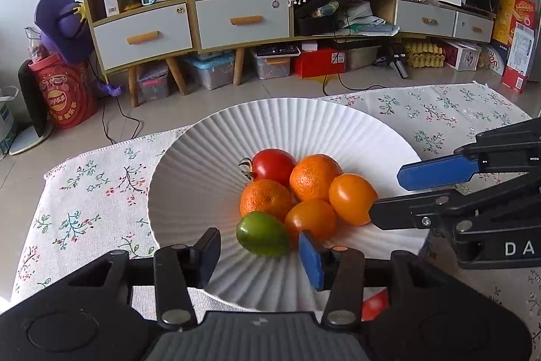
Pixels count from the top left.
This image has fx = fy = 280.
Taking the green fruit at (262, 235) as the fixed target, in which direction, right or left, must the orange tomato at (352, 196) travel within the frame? left
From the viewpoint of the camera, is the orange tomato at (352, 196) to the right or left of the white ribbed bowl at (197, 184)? right
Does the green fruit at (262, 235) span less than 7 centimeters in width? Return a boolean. True
